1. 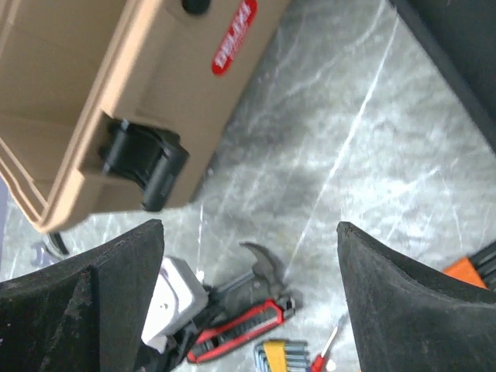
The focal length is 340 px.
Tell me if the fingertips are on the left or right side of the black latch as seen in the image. right
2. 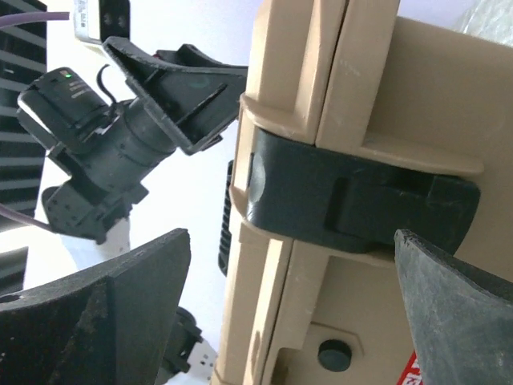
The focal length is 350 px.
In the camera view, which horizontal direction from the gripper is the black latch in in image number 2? right
